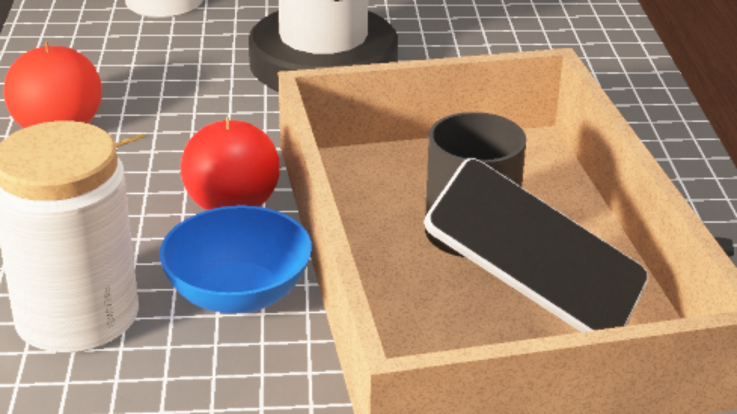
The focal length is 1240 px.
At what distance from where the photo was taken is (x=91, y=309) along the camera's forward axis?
32.80 inches

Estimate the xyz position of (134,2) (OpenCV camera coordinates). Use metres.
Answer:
(-0.242, -0.212, 1.281)

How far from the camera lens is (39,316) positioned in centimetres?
83.3

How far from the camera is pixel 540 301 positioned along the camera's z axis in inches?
32.90

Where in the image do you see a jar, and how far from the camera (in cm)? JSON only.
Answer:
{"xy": [65, 235], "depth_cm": 79.4}

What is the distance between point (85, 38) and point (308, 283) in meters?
0.462

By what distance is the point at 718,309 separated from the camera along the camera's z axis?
0.825m

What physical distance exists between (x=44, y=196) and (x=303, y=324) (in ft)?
0.680

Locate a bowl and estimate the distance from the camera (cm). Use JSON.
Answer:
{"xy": [235, 258], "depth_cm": 93.5}

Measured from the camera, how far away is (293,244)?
92.0cm

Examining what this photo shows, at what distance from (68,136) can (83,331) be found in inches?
5.19

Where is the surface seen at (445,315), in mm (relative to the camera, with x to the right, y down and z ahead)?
(55, 78, 887)

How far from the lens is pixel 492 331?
87.2 centimetres

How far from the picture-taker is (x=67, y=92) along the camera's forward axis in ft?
3.422

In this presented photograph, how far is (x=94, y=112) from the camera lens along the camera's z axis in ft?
3.526
